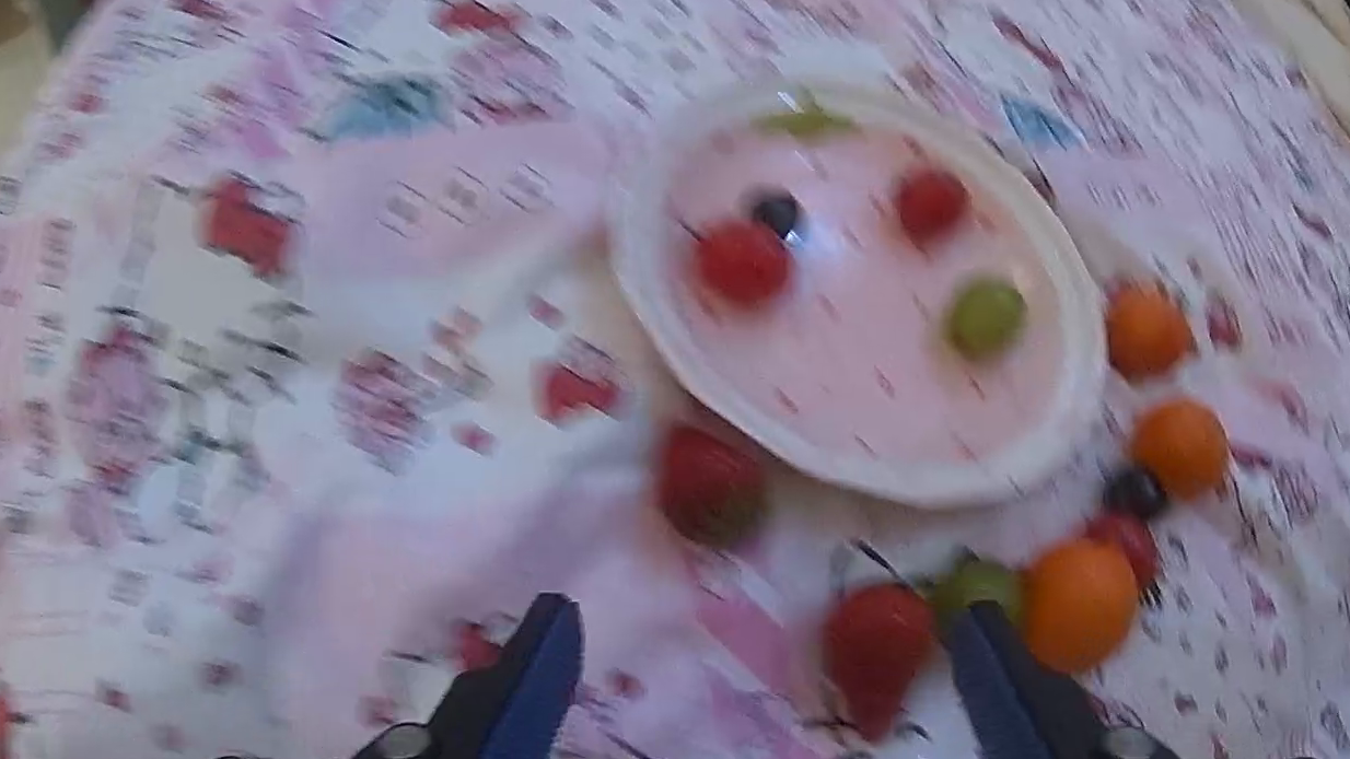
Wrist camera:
- Teleop here, how wide is the strawberry @ (708, 480) so I can set the jaws?
a) 14.0 cm
b) 6.7 cm
c) 3.2 cm
d) 29.1 cm
- c
- The strawberry @ (708, 480) to the Hello Kitty sheet @ (295, 377), how far?
a) 14.0 cm
b) 8.8 cm
c) 22.4 cm
d) 5.5 cm
- a
- how far away is the Hello Kitty sheet from the camera in this shot
a) 9.0 cm
b) 4.5 cm
c) 18.0 cm
d) 36.2 cm
- c
- Along the viewing direction, how far away is the strawberry @ (708, 480)?
a) 10.0 cm
b) 32.7 cm
c) 18.1 cm
- c
